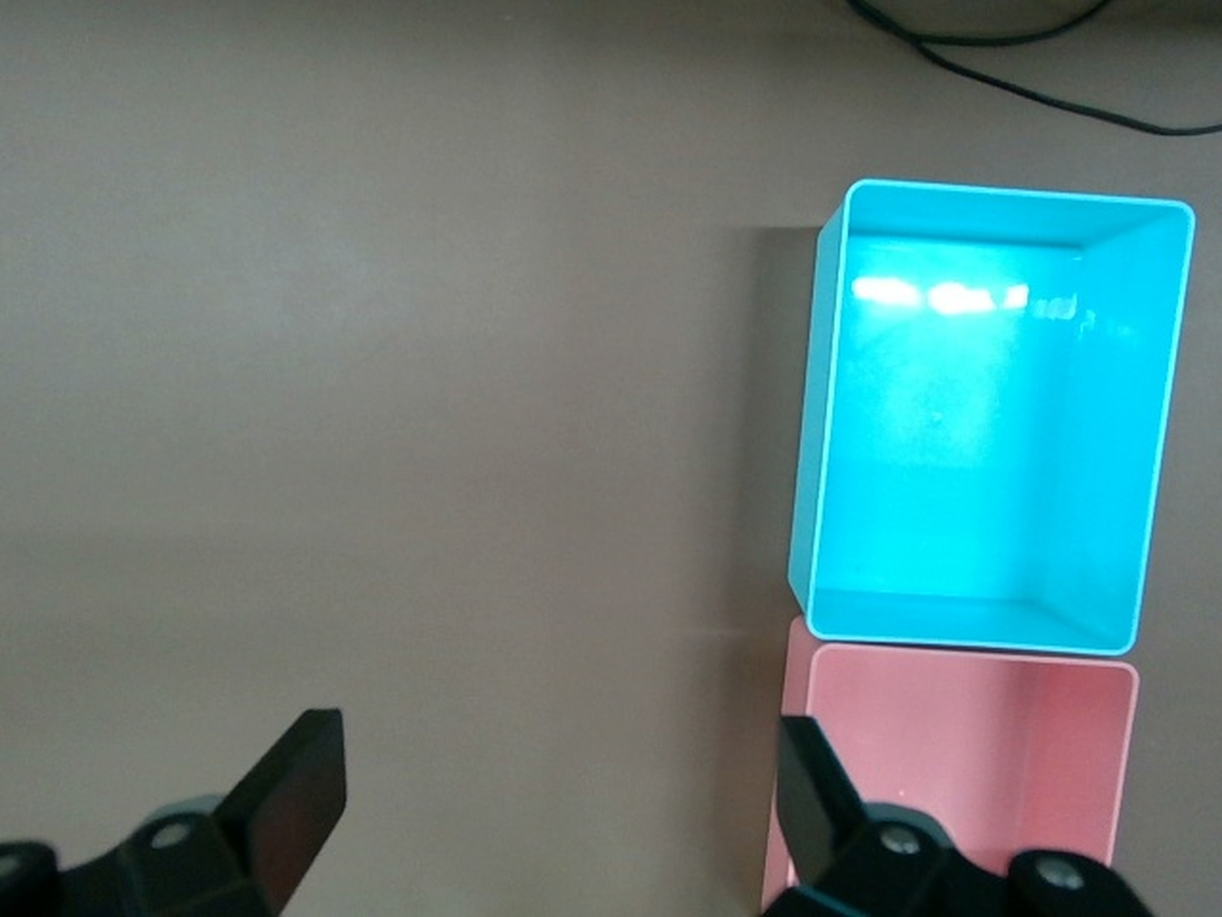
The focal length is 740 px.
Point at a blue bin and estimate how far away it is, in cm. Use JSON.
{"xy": [995, 329], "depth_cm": 60.6}
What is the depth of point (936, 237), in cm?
59.7
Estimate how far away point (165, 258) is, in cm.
59.7
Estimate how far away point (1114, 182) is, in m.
0.59
